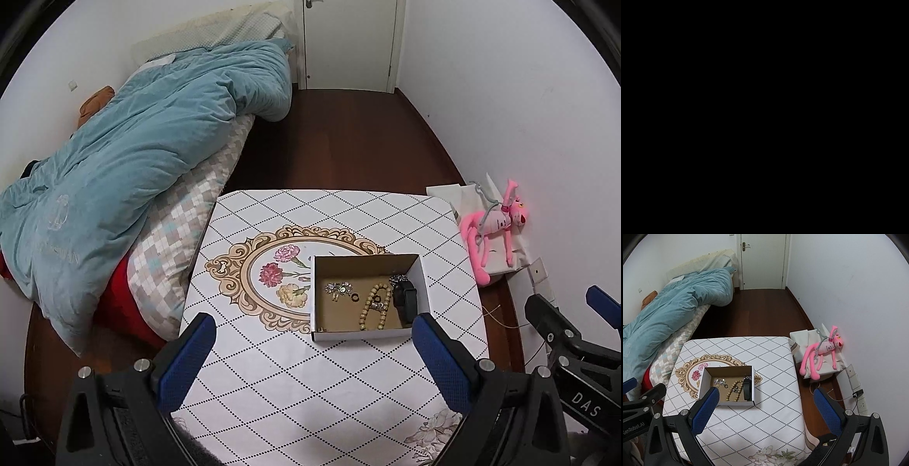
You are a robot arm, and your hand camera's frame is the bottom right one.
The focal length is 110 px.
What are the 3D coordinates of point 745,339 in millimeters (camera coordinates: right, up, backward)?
(-99, 50, -532)

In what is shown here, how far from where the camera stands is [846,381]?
25.49 inches

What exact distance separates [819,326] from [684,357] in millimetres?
1158

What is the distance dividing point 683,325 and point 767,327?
2.971ft

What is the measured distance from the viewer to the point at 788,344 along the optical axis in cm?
52.2

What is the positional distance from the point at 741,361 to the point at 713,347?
0.17 meters

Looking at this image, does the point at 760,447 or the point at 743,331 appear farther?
the point at 743,331

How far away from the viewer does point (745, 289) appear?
206.7 cm

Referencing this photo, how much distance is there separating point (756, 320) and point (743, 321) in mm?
167

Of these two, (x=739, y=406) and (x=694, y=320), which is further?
(x=694, y=320)

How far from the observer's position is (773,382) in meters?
0.40

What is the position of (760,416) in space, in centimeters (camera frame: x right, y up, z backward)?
(-1.7, -21.4, -31.8)

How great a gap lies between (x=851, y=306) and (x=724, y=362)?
2.676 feet

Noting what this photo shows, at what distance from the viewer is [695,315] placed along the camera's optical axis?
69.3 centimetres

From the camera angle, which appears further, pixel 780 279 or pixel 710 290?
pixel 780 279

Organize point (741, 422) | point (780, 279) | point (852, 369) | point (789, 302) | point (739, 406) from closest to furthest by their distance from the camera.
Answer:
point (741, 422) → point (739, 406) → point (852, 369) → point (789, 302) → point (780, 279)

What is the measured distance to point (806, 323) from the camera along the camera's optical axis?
4.445 ft

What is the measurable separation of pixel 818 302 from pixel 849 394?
900 millimetres

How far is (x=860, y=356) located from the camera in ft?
1.70

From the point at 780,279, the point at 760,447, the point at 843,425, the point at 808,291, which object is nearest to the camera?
the point at 843,425

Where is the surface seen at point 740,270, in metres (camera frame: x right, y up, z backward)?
(-0.481, 1.508, -1.714)

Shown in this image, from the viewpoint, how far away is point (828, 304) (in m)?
0.82

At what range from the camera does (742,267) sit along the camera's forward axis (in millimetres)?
1666
